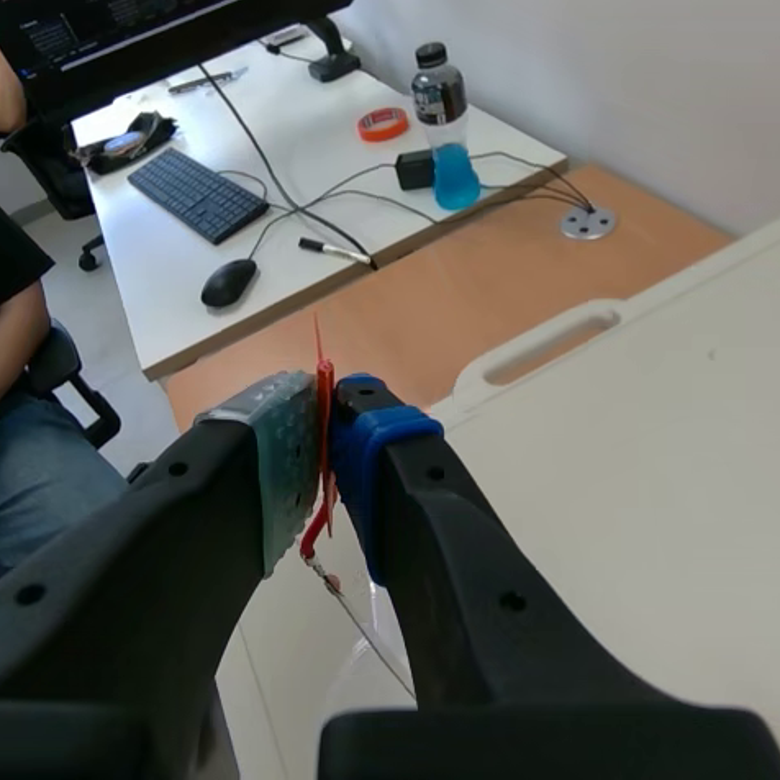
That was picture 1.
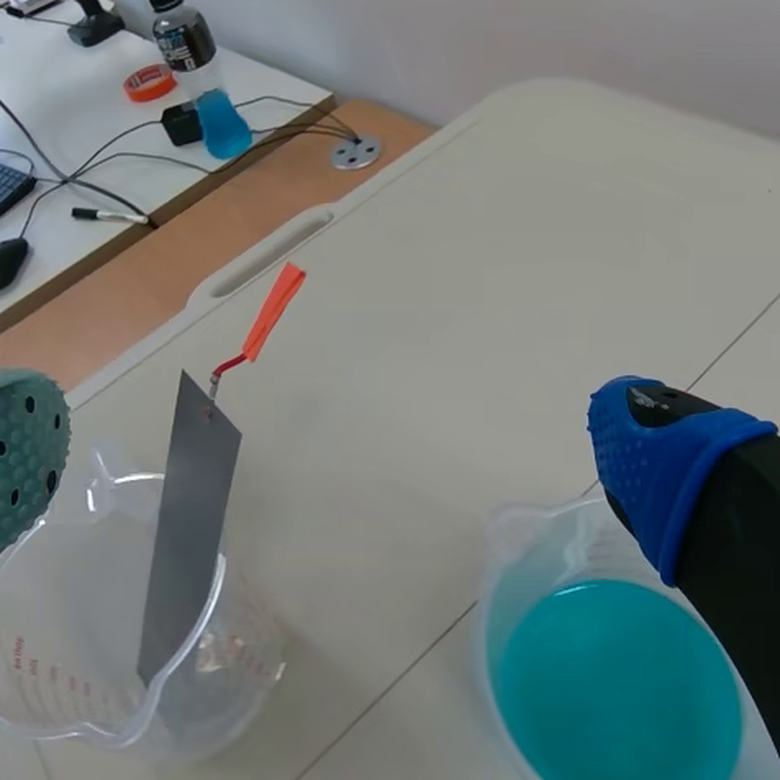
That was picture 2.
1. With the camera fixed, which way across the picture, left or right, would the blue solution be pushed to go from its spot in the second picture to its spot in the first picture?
right
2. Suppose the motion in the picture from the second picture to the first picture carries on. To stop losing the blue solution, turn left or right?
right
